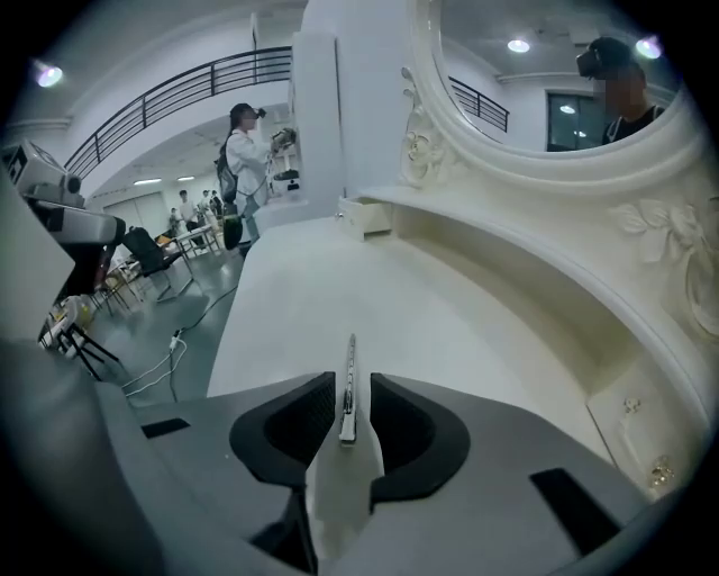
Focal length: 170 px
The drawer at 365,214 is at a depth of 12.7 inches.
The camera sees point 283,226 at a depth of 20.2 inches.
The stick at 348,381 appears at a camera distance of 4.7 inches.
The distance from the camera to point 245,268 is 11.2 inches.
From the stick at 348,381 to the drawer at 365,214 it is 11.8 inches.
